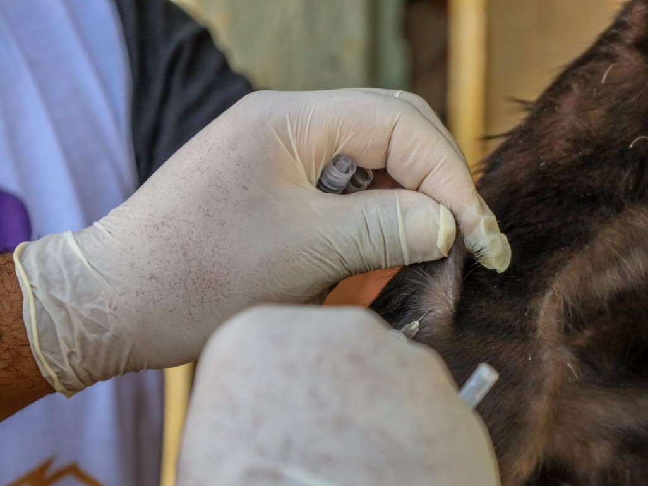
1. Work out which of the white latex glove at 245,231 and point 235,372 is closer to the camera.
point 235,372
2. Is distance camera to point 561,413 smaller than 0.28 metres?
Nope
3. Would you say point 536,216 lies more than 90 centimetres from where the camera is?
Nope
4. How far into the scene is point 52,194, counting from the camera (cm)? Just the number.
43.8
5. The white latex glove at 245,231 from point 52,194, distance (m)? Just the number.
0.125
